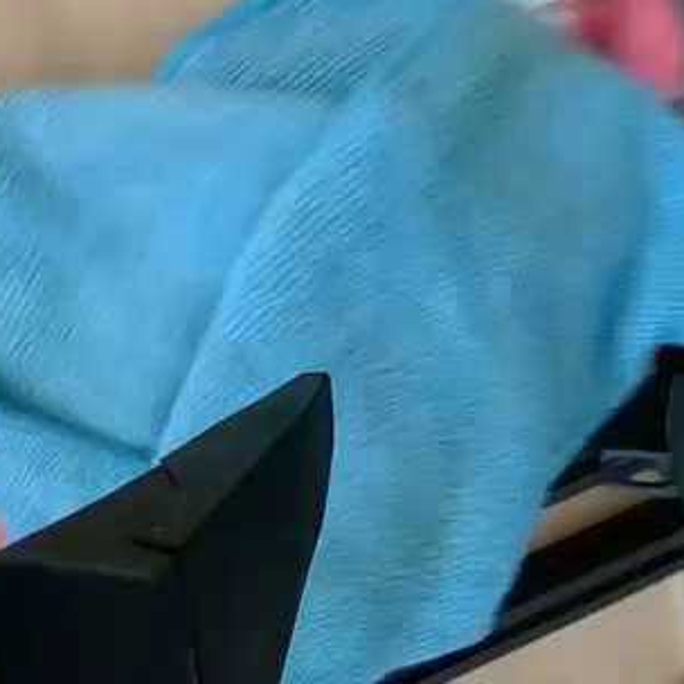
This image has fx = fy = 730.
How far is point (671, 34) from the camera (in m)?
0.206
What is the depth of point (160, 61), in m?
0.188
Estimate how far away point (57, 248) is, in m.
0.173
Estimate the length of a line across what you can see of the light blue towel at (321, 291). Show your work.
Real size ~ 18.6 cm
Edge pixels: (193, 35), (488, 625)
Apparent size = sqrt((488 - 193)**2 + (625 - 35)**2) = 660 px
